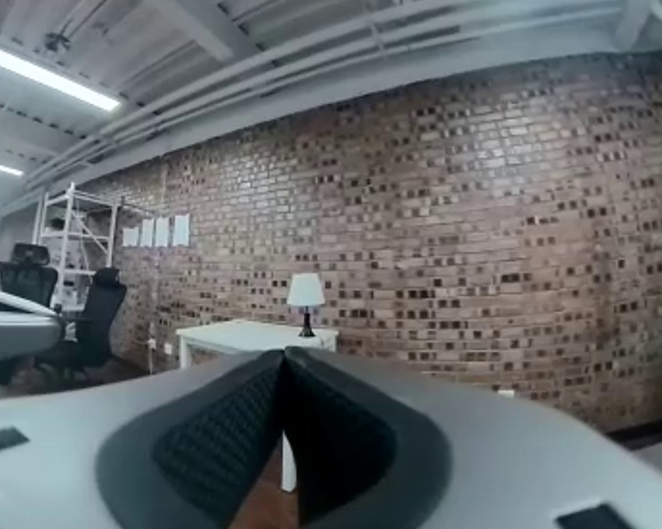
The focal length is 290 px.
### is the surface at 483,335 behind the surface at 101,289 depth-wise
Yes or no?
no

### Is the surface at 260,341 out past 0.92 m from the camera? Yes or no?
yes

### Find the distance between the surface at 505,314 and the camera. Roughly is fine.
1.5 m

### For the surface at 276,64 and the surface at 54,120, which is farther from the camera?
the surface at 54,120

### So how far away from us is the surface at 181,201 in this picture? Roughly is fine.
2.4 m

### For the log: distance between the surface at 101,289 and the surface at 54,120? Roughly is fine.
2.6 m

